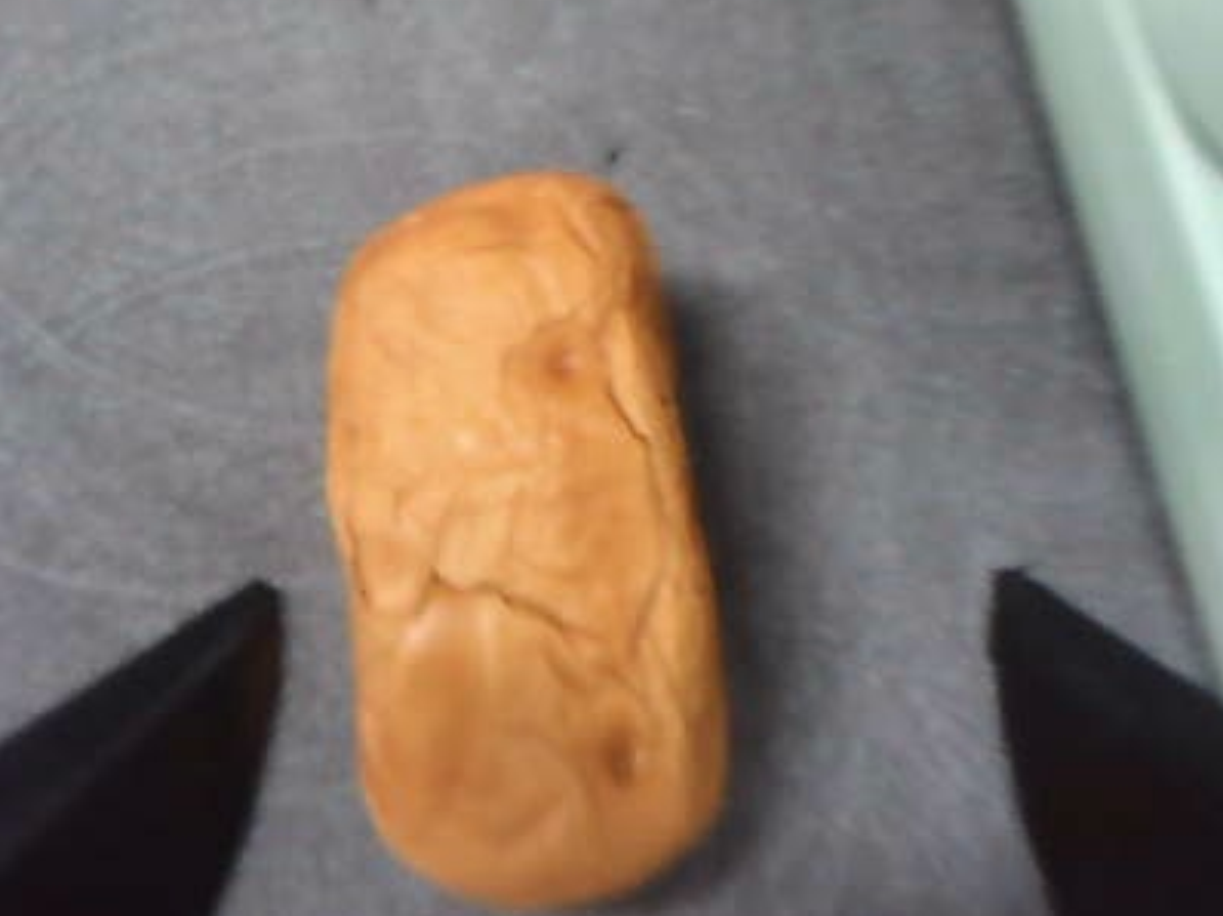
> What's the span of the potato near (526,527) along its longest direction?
89 millimetres
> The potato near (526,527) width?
43 millimetres
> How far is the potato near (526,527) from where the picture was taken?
162 millimetres
